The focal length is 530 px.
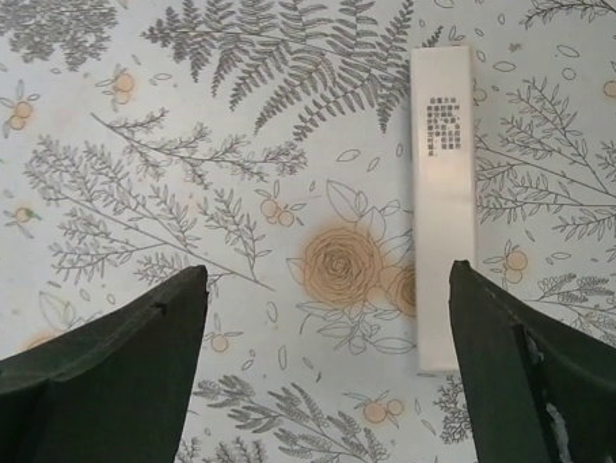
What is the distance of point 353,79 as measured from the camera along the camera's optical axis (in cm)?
27.2

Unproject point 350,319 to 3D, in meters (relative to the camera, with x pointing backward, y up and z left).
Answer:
(-0.278, -0.045, -0.022)

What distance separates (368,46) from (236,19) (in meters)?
0.072

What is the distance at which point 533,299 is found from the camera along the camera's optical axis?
0.264 m

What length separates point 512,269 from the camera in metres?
0.264

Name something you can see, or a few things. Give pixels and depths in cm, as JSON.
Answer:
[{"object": "narrow white flat strip", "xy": [444, 211], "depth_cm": 24.4}]

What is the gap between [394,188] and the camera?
0.891 ft

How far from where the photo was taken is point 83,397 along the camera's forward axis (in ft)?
0.261

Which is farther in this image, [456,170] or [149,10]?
[149,10]

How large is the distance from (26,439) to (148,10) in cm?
26.9

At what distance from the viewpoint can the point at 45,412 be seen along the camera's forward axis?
0.069m

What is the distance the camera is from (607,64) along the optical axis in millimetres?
253

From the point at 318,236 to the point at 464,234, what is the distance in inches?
2.98

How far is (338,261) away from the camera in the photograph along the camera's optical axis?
277 millimetres

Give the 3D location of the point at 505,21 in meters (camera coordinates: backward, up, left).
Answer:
(-0.259, 0.106, -0.099)

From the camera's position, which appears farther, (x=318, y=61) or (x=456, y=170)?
(x=318, y=61)

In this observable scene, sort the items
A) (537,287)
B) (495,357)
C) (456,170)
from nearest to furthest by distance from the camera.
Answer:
(495,357) → (456,170) → (537,287)

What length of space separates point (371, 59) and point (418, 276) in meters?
0.113
